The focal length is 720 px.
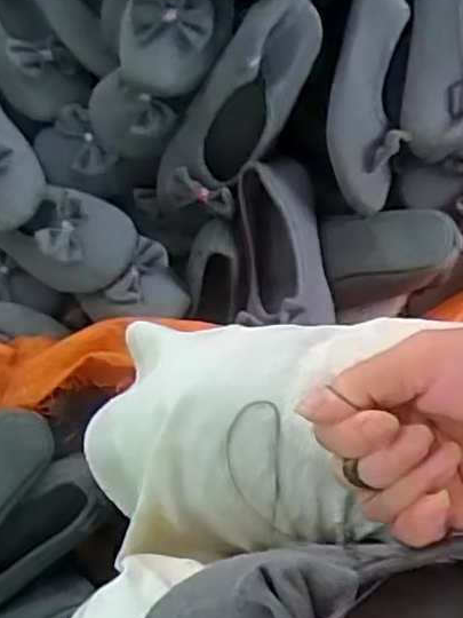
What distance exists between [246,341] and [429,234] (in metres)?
0.330

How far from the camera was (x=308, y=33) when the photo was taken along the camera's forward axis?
0.666 metres

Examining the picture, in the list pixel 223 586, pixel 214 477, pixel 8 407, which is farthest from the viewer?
pixel 8 407

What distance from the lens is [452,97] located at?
679 mm

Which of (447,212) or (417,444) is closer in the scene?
(417,444)

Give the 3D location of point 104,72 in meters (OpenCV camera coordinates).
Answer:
(-0.137, -0.251, 0.812)

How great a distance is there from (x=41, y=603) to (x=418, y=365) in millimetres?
466

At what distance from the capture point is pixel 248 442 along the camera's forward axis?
15.01 inches

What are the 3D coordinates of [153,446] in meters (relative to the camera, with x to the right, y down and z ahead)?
(-0.043, 0.077, 0.390)

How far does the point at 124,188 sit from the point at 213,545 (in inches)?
18.37

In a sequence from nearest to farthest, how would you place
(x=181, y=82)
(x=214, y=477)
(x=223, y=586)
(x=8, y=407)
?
(x=223, y=586)
(x=214, y=477)
(x=8, y=407)
(x=181, y=82)

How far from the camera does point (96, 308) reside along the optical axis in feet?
2.427

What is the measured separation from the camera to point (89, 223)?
2.414ft

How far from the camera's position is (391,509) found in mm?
304

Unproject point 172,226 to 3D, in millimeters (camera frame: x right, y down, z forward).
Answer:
(-66, -89, 810)

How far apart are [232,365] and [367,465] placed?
12.0 cm

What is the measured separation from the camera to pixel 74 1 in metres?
0.830

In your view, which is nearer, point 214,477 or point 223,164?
point 214,477

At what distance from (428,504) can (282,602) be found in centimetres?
7.4

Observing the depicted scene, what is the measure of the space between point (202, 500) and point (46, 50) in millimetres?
591

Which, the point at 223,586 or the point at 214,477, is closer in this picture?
the point at 223,586

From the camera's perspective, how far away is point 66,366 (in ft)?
2.161

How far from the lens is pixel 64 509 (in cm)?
62.0
